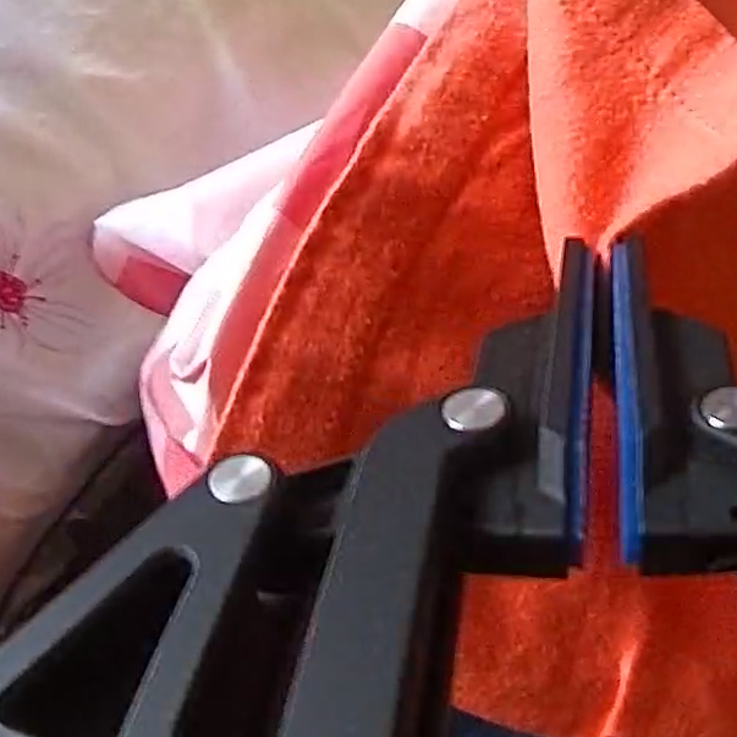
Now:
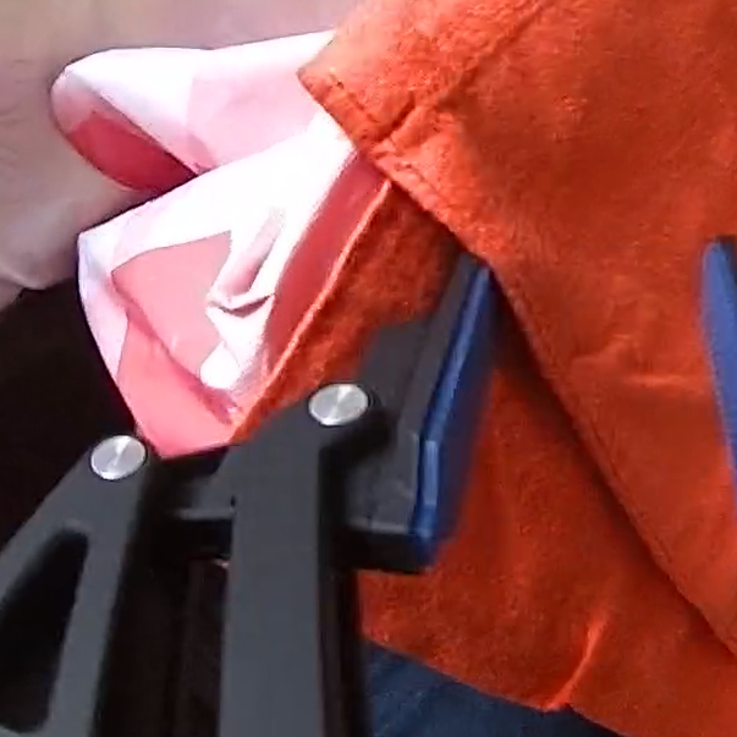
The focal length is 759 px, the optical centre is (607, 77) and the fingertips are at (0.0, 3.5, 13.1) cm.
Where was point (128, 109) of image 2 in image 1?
[152, 246]
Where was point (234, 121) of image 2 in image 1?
[225, 232]
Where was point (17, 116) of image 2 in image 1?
[66, 274]
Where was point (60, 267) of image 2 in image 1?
[133, 402]
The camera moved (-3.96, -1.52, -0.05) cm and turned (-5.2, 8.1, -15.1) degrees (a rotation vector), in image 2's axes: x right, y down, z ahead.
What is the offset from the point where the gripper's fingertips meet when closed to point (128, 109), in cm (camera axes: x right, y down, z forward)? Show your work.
Same point in image 1: (152, 246)
Lens distortion: too large to triangulate
Depth ≈ 17.3 cm
Right of the camera ≈ -12.7 cm
Down from the camera ≈ 0.8 cm
From the fingertips = (right, down, depth) − fingertips = (-12.7, 0.8, 17.3) − (0.0, 3.5, 13.1) = (-12.7, -2.7, 4.2) cm
Between the fingers? no
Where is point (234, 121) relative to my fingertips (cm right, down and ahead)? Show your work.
Same point in image 1: (225, 232)
Lens distortion: too large to triangulate
Depth ≈ 16.3 cm
Right of the camera ≈ -8.8 cm
Down from the camera ≈ 1.0 cm
From the fingertips = (right, down, depth) − fingertips = (-8.8, 1.0, 16.3) − (0.0, 3.5, 13.1) = (-8.8, -2.5, 3.2) cm
Between the fingers? no
